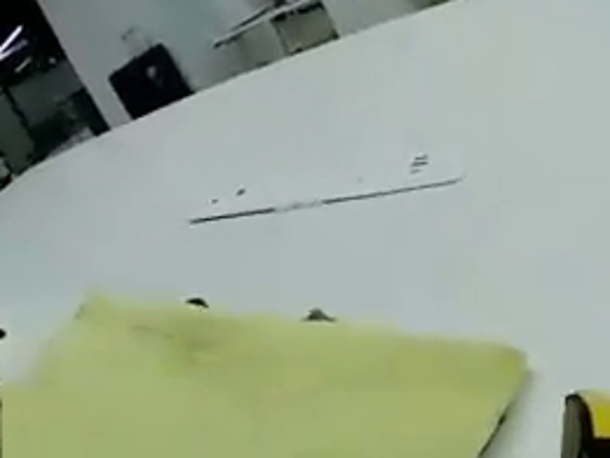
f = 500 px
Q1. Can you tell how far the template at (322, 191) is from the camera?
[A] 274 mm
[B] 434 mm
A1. B

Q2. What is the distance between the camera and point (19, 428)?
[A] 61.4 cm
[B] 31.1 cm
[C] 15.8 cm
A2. B

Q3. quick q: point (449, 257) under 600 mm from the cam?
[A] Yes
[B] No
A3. A

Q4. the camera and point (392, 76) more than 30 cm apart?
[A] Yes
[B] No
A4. A

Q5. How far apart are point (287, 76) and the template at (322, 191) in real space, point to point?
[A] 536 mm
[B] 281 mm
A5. A

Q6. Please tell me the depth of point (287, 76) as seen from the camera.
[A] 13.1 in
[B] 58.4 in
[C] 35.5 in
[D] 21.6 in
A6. C

